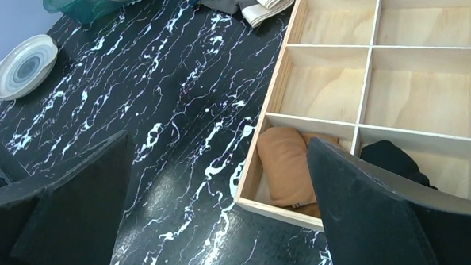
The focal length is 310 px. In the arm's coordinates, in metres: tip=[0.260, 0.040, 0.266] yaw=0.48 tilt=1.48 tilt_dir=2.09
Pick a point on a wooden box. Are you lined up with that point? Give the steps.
Wooden box: pixel (388, 74)
Going straight down, the gripper lands at: (298, 240)
Offset right in the picture ≈ 0.146 m
Offset up in the picture ≈ 0.187 m
Picture right, in the arm's axes = (cos(yaw), sin(yaw)) = (cos(0.48), sin(0.48)) = (0.887, 0.462)
Picture up, in the arm's axes = (-sin(yaw), cos(yaw)) = (-0.462, 0.887)
Move = offset right · picture right + offset up · picture up = 0.146 · (0.887, 0.462) + 0.187 · (-0.462, 0.887) = (0.043, 0.233) m
Target = tip + move = (0.260, 0.040) + (0.043, 0.233) = (0.303, 0.273) m
Length of the move = √(0.043² + 0.233²) = 0.237 m
Lined up (within 0.02 m)? 0.237 ≥ 0.02, so no
